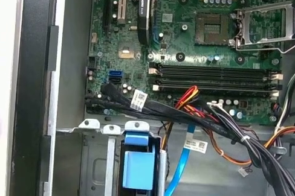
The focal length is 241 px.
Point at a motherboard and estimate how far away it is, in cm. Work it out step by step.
Pixel: (204, 41)
Edges: (90, 45), (278, 49)
Span in the image = √((278 − 90)² + (49 − 45)²) = 188 px
True span ≈ 23.4 cm
Distance from the camera = focal length × true span ÷ span in the image = 241 × 23.4 ÷ 188 = 30.0 cm
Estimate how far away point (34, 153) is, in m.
0.158
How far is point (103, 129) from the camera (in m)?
0.172
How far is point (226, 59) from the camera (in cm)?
30.4
